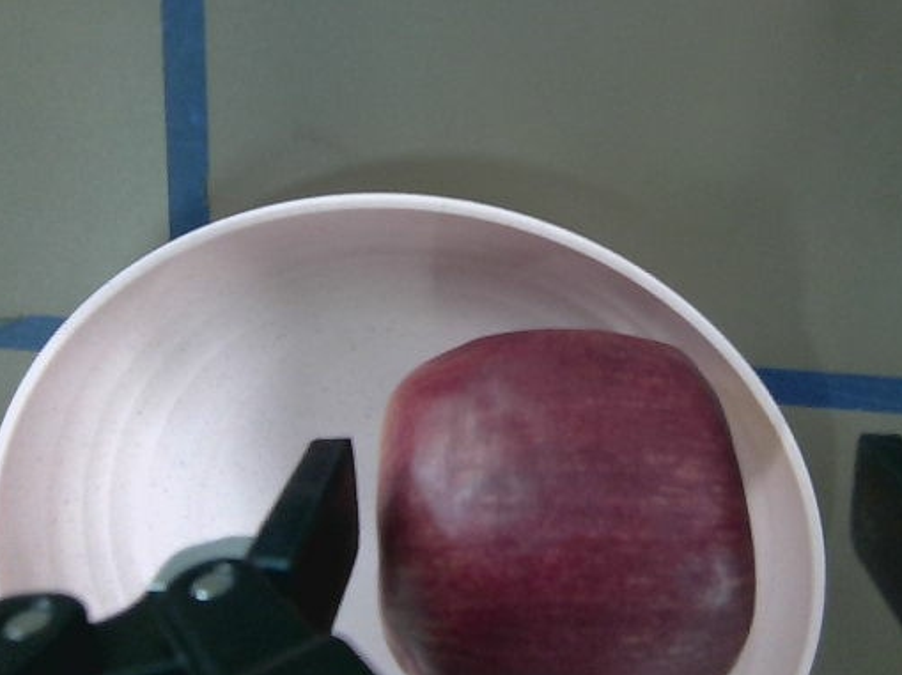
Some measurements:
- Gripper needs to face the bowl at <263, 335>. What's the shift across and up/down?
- left: 8.1 centimetres and up: 1.2 centimetres
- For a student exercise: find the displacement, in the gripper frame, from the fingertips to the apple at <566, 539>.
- left: 0.7 centimetres, down: 0.0 centimetres and back: 2.7 centimetres
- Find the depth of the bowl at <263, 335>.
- approx. 20.2 centimetres
